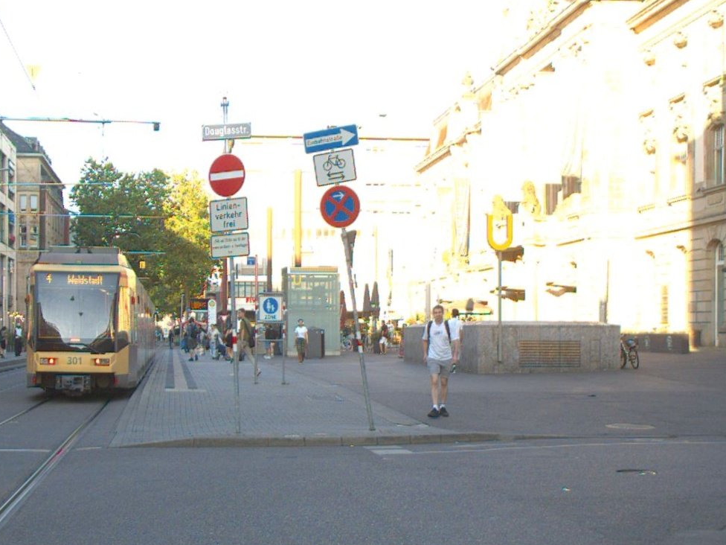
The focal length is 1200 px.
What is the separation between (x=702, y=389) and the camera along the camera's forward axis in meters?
28.3

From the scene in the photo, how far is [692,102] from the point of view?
58476mm

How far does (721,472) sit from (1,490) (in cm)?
768

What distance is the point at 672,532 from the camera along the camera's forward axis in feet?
30.7

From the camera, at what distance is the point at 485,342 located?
3585 cm

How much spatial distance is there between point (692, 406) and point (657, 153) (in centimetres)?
4076

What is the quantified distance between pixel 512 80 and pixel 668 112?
2030 centimetres

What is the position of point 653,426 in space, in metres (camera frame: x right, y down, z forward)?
(4.67, 2.38, 19.59)

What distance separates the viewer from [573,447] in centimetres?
1596

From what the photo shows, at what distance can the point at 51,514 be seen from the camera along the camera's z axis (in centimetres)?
996

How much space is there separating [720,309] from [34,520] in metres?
50.0

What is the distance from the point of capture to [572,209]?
68179 millimetres

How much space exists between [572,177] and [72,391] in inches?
1823

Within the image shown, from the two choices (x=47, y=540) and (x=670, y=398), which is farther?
(x=670, y=398)

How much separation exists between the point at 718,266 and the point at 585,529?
49.2 m

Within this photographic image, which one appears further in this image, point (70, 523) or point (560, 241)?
point (560, 241)

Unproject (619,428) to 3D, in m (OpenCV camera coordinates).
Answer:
(4.01, 2.34, 19.06)

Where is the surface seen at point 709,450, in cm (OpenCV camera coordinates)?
(446, 220, 1576)

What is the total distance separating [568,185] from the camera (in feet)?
225

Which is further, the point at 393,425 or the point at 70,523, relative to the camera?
the point at 393,425

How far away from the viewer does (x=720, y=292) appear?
56070mm

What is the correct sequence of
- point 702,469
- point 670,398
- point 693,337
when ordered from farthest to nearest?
point 693,337 > point 670,398 > point 702,469

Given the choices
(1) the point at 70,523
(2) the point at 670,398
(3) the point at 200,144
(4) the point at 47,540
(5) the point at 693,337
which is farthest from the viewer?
(5) the point at 693,337
